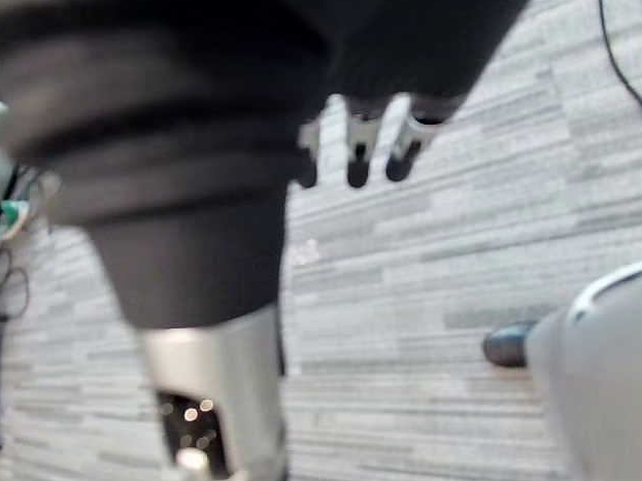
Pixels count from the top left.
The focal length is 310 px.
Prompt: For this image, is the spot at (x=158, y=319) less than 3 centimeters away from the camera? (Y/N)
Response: N

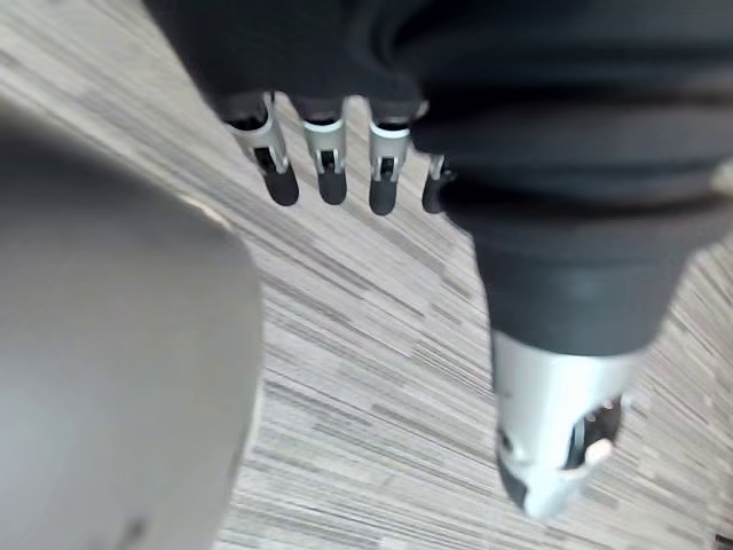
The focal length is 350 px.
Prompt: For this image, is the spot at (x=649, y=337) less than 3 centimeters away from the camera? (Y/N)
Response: N

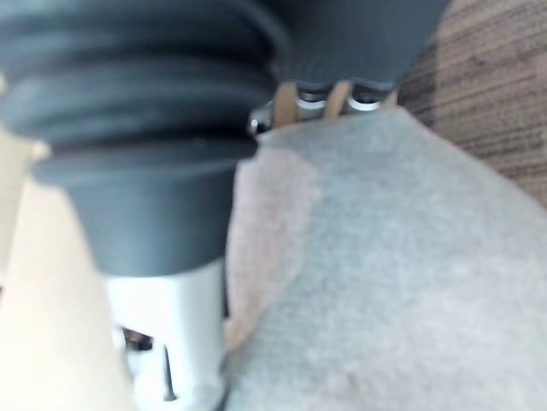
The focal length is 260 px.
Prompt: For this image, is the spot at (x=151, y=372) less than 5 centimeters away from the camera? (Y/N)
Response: N

